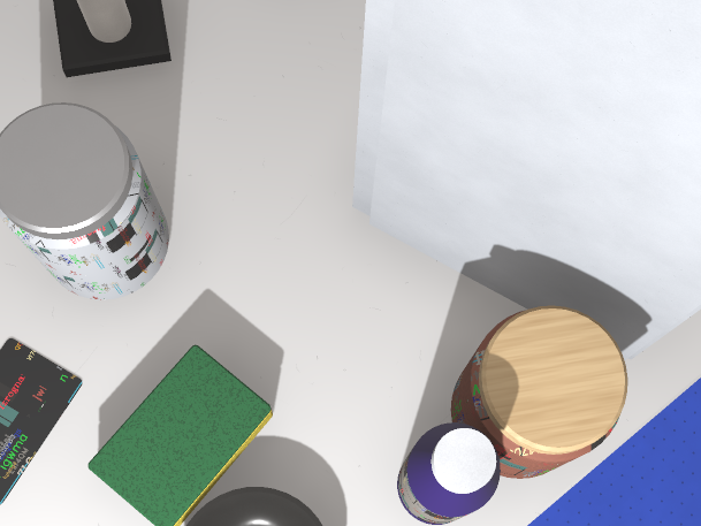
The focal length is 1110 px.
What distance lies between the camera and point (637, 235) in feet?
1.673

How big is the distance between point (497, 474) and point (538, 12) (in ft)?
0.861

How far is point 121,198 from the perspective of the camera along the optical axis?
574mm

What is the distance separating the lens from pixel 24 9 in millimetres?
744

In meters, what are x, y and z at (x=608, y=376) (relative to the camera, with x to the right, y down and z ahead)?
(0.131, 0.058, 0.558)

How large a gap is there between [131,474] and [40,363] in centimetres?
9.8

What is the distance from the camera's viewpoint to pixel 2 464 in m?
0.662

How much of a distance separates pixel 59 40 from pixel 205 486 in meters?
0.304

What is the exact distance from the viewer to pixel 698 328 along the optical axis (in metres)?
0.693

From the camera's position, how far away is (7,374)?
67.6 cm

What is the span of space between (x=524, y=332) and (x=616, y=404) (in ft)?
0.193

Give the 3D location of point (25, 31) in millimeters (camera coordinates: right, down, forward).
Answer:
(-214, -153, 740)

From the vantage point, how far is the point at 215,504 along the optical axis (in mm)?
634

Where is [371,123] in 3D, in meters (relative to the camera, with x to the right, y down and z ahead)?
(0.011, -0.072, 0.569)

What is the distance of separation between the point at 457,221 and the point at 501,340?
0.282 feet

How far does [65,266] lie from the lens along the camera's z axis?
614 mm

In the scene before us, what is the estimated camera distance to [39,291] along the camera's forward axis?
0.692m
